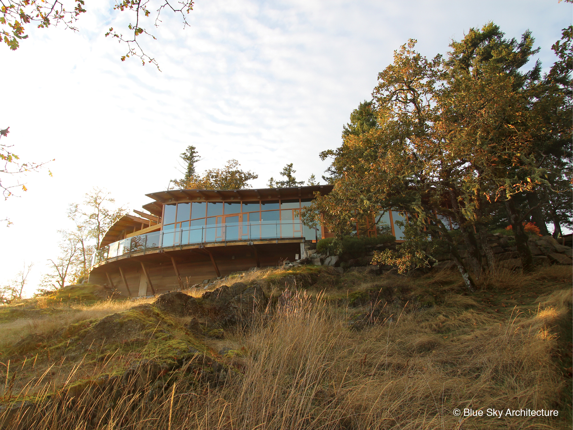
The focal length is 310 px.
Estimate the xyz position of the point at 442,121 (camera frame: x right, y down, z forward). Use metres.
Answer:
(4.48, -2.69, 8.91)

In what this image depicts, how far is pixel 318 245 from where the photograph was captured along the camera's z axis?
13961mm

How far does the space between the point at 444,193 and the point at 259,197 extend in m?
9.37

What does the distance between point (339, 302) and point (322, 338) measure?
137 inches

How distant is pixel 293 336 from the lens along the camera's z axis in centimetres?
452

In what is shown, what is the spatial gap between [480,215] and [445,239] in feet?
5.63

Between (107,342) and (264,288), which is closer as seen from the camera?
(107,342)

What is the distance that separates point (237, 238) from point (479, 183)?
10356 millimetres

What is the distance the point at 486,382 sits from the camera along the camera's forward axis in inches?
158

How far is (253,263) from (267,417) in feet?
44.4

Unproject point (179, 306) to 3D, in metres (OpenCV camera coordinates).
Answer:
(-2.49, 2.14, 7.27)

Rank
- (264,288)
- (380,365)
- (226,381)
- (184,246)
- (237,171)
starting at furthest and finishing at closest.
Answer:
(237,171) > (184,246) > (264,288) > (380,365) > (226,381)

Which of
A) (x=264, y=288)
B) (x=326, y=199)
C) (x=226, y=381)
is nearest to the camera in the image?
(x=226, y=381)

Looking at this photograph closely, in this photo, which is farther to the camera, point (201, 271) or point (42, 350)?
point (201, 271)

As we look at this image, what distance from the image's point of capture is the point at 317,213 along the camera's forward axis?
11.2 m

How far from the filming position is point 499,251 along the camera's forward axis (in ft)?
42.3

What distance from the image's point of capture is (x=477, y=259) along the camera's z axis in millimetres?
10719

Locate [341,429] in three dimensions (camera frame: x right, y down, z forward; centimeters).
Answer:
(55, 215, 311)

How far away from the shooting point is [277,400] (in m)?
3.25

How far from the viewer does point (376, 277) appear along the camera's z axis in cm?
1130

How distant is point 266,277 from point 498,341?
6.29 metres

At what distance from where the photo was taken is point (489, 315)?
277 inches

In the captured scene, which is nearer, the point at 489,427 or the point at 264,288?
the point at 489,427
